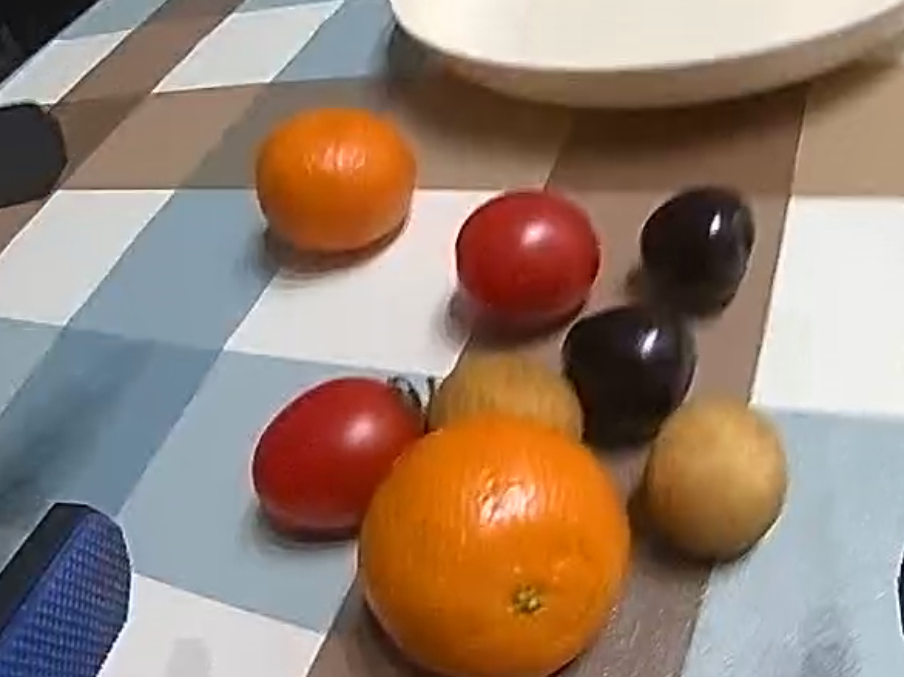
Suppose the orange at pixel (497, 534) slid a tiny bit right within the picture. Would its on-screen distance from the red tomato at pixel (333, 437) grow? Format: JSON
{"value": "yes"}

Would light from a torch held at the orange at pixel (497, 534) have to travel left or right across the picture to reach the red tomato at pixel (333, 437)? Format: JSON
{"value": "left"}

